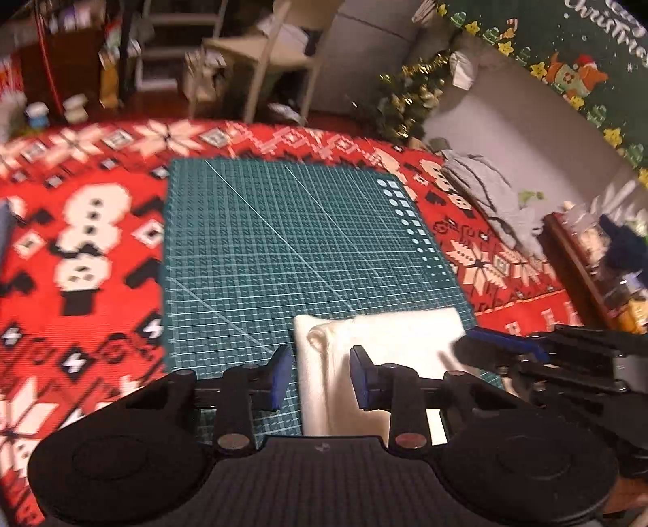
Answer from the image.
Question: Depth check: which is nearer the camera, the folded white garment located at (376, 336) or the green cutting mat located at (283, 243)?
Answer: The folded white garment

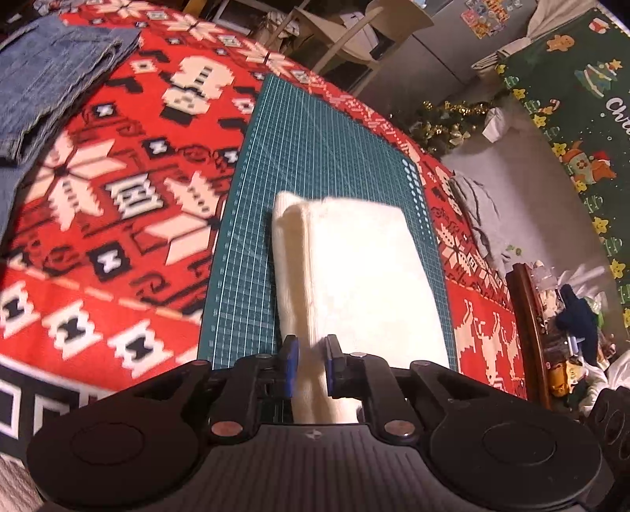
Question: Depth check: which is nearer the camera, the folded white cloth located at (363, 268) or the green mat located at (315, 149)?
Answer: The folded white cloth

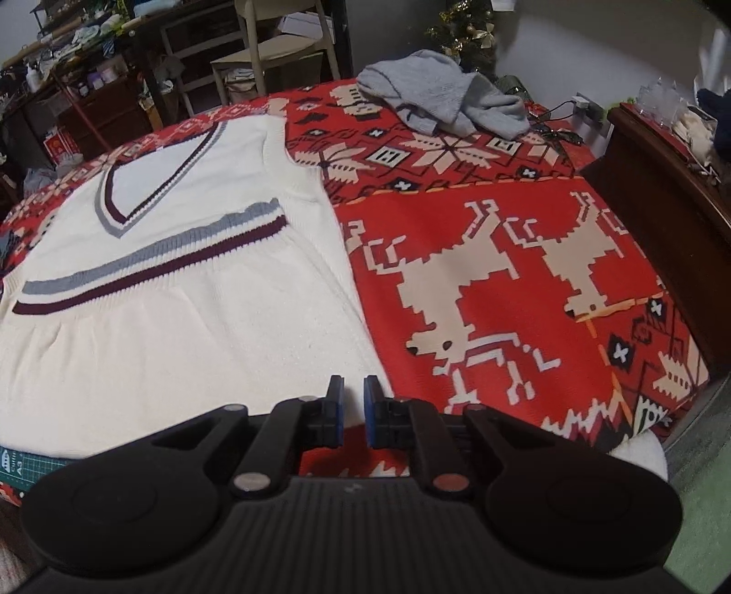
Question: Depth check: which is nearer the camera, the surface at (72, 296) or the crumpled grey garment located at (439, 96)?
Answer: The surface at (72, 296)

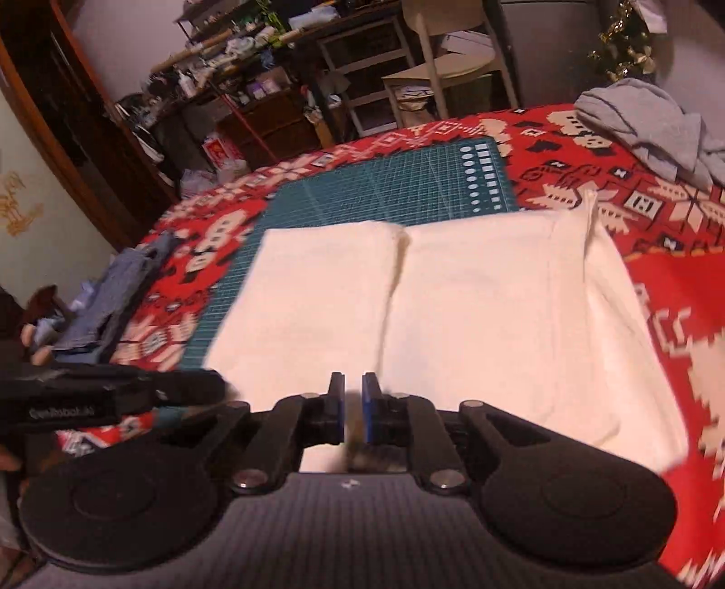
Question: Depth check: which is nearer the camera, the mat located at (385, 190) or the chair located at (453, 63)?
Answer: The mat

